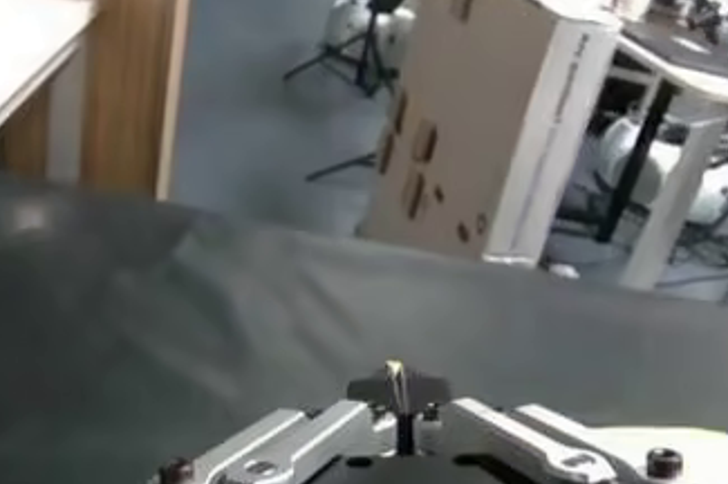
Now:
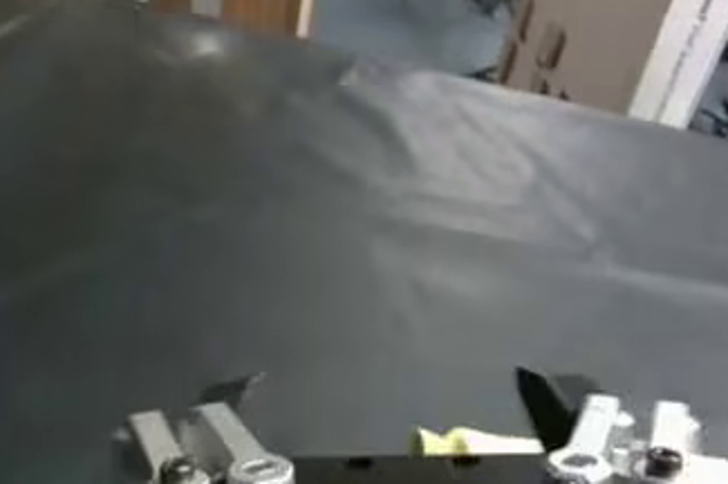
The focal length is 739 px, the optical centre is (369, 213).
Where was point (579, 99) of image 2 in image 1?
[448, 203]
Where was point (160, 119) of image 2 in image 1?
out of view
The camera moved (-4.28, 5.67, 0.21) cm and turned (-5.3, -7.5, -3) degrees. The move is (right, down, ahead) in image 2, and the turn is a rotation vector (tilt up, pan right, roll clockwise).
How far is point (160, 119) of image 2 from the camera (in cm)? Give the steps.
Match in image 1: out of view, so can't triangulate
Depth by eye ~ 41.0 cm
